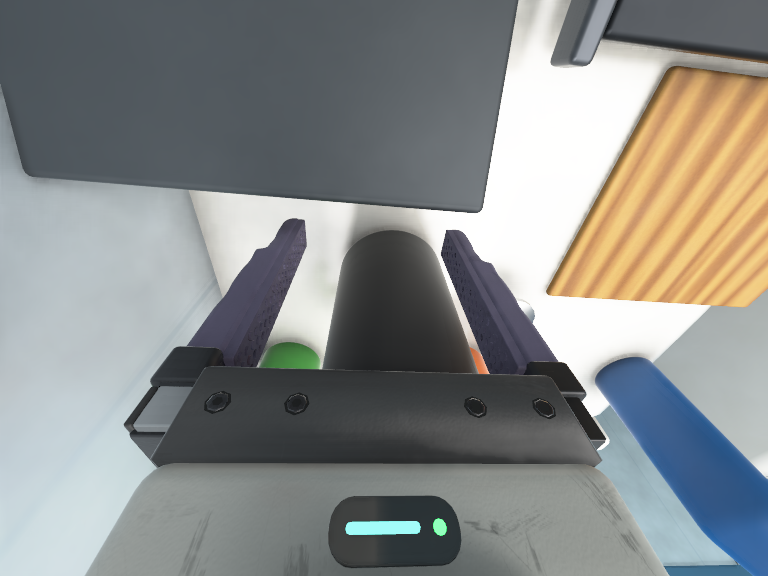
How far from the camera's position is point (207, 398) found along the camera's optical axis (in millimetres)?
55

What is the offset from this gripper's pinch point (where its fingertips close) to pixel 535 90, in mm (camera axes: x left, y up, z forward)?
(-104, 99, 17)

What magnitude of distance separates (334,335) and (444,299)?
71mm

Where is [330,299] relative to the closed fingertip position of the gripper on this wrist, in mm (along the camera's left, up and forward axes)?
(49, -42, 116)

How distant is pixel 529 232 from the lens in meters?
0.243

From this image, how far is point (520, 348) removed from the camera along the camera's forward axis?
88mm

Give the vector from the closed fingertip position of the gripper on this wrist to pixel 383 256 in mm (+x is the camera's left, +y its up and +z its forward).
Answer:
(-4, -8, 32)

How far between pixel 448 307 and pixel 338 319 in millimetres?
68

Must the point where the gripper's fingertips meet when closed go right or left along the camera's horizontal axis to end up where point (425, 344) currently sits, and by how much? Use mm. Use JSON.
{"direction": "right", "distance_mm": 24}

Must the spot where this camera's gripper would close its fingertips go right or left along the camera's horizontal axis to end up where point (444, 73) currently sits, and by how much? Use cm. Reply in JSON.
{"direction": "right", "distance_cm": 2.9}

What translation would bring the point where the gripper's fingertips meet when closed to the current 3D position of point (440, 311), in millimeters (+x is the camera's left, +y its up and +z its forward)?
(-37, -43, -6)

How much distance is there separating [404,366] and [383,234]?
131 mm

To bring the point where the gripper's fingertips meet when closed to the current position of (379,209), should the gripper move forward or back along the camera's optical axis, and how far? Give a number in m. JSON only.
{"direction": "forward", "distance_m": 0.061}

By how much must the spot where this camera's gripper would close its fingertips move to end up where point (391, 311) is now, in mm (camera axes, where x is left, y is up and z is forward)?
(-9, -43, -16)

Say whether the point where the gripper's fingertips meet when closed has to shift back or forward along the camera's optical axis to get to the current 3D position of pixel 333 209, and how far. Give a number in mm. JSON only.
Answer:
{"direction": "forward", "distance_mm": 60}

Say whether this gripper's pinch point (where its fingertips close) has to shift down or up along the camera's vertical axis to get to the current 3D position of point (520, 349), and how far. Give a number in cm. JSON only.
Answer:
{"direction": "down", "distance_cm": 4.9}

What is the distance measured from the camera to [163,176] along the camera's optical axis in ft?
0.376

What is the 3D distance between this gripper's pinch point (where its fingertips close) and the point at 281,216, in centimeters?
10.5

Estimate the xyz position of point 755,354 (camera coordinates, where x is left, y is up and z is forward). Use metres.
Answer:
(-0.953, -0.171, 0.715)

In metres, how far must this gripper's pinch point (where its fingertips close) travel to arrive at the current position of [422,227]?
0.084
